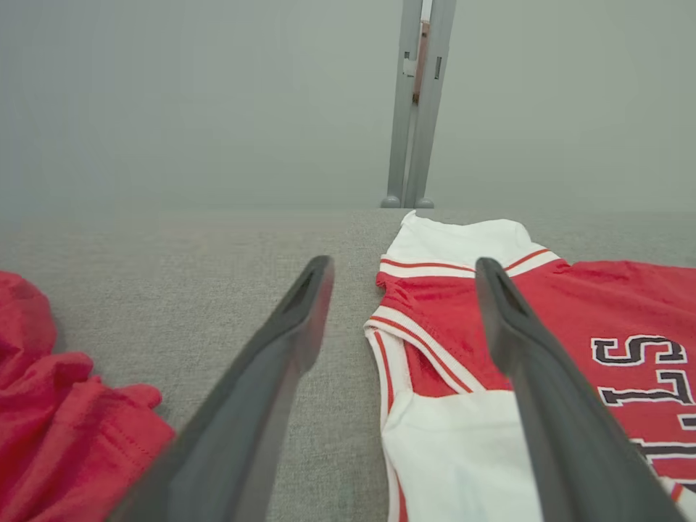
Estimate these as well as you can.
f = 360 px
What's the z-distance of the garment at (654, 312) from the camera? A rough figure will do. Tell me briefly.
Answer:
The garment at (654, 312) is at a depth of 240 millimeters.
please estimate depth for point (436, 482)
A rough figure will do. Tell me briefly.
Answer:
The range from the camera to point (436, 482) is 153 millimeters.
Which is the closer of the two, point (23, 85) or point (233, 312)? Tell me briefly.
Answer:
Out of point (23, 85) and point (233, 312), closest to the camera is point (233, 312).
